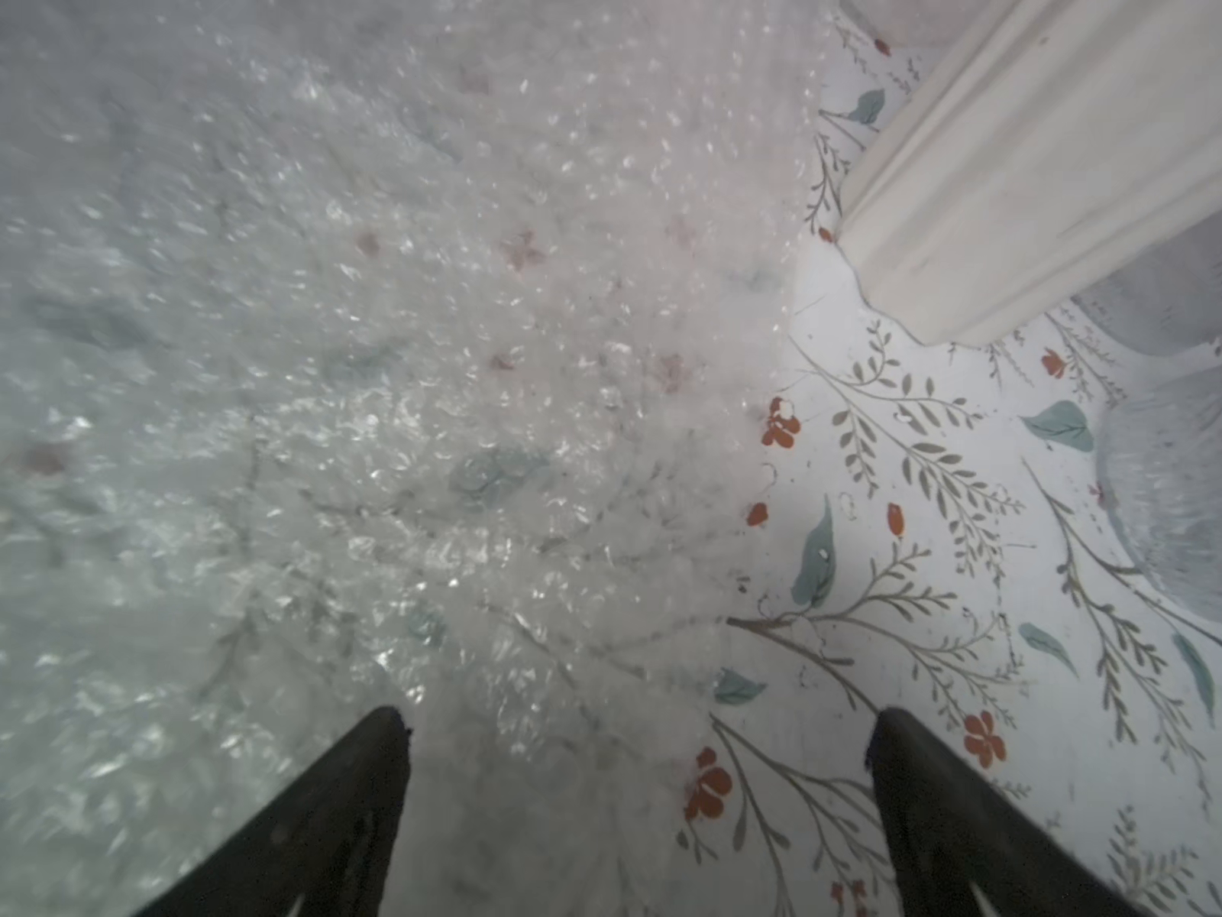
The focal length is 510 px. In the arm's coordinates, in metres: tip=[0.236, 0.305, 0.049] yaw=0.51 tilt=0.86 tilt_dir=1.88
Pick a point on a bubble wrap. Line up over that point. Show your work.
Bubble wrap: pixel (353, 278)
Going straight down, the gripper lands at: (613, 723)
Error right in the image ≈ -0.077 m
Error up in the image ≈ 0.105 m
Image right, in the arm's axes = (cos(yaw), sin(yaw)) = (cos(0.51), sin(0.51)) = (0.873, 0.488)
Image up, in the arm's axes = (-sin(yaw), cos(yaw)) = (-0.488, 0.873)
Move = error right * image right + error up * image up = -0.077 * (0.873, 0.488) + 0.105 * (-0.488, 0.873) = (-0.118, 0.054) m
New position = tip + move = (0.236, 0.305) + (-0.118, 0.054) = (0.118, 0.359) m
Length of the move = sqrt((-0.118)^2 + 0.054^2) = 0.130 m
Already lined up (within 0.02 m)? 0.130 >= 0.02, so no
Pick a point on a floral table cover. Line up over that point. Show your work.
Floral table cover: pixel (945, 590)
Going straight down, the gripper lands at: (613, 723)
Error right in the image ≈ 0.106 m
Error up in the image ≈ 0.034 m
Image right, in the arm's axes = (cos(yaw), sin(yaw)) = (cos(0.51), sin(0.51)) = (0.873, 0.488)
Image up, in the arm's axes = (-sin(yaw), cos(yaw)) = (-0.488, 0.873)
Move = error right * image right + error up * image up = 0.106 * (0.873, 0.488) + 0.034 * (-0.488, 0.873) = (0.076, 0.081) m
New position = tip + move = (0.236, 0.305) + (0.076, 0.081) = (0.312, 0.386) m
Length of the move = sqrt(0.076^2 + 0.081^2) = 0.111 m
Already lined up (within 0.02 m)? 0.111 >= 0.02, so no
